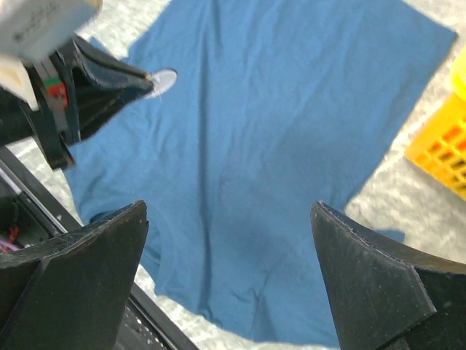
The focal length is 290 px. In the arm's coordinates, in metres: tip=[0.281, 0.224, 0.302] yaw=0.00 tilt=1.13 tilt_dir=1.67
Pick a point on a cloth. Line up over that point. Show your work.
Cloth: pixel (295, 92)
Spot straight below the gripper: (275, 232)
Error right in the picture ≈ 0.038 m
Error up in the picture ≈ 0.219 m
Picture right, in the arm's axes = (cos(yaw), sin(yaw)) = (cos(0.00), sin(0.00)) = (1.000, 0.000)
Picture up, in the arm's axes = (-sin(yaw), cos(yaw)) = (0.000, 1.000)
Move = error right × picture right + error up × picture up = 0.038 × (1.000, 0.000) + 0.219 × (0.000, 1.000) = (0.038, 0.219) m
Goal = tip + move = (0.281, 0.224) + (0.038, 0.219) = (0.319, 0.443) m
Distance to move = √(0.038² + 0.219²) = 0.222 m
Lined up before moving (within 0.02 m)? 0.222 ≥ 0.02, so no
